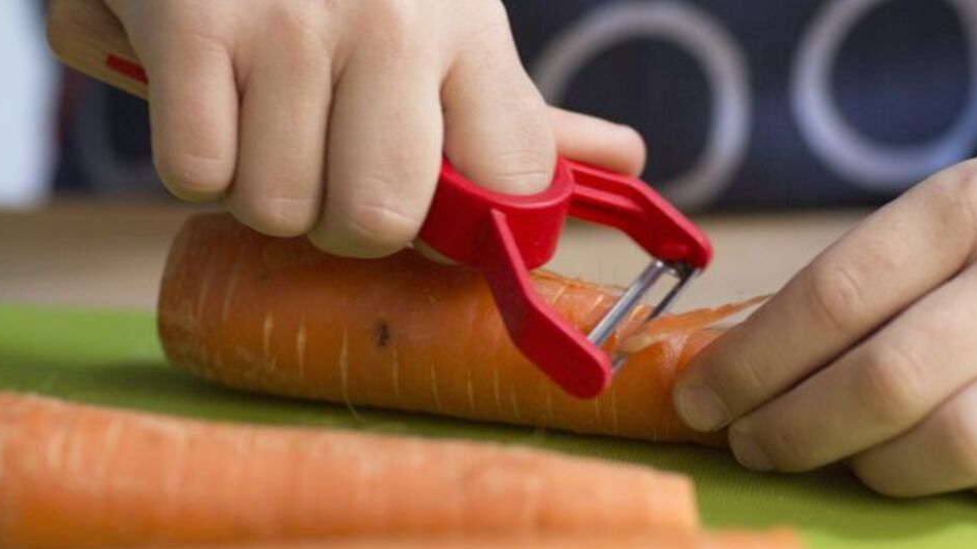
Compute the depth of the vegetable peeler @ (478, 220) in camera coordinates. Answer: Roughly 45.7 cm.
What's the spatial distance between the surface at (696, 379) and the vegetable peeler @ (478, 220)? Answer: Looks like 5.0 cm.
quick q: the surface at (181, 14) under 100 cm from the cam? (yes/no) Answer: yes
